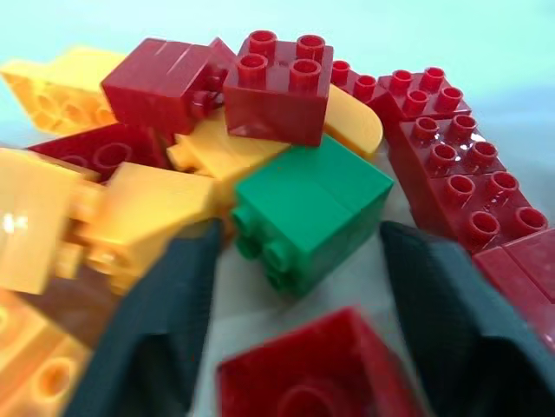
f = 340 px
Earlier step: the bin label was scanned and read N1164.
Prompt: How far is the red brick at (282,82) from where the picture was taken in cm? A rough figure will do. Don't use digits.
Response: eleven centimetres

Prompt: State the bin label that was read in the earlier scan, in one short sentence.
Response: The bin label read N1164.

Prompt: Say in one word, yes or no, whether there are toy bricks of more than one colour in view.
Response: Yes

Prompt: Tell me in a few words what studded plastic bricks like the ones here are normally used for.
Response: building toy structures

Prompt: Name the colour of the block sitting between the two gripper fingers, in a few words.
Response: green

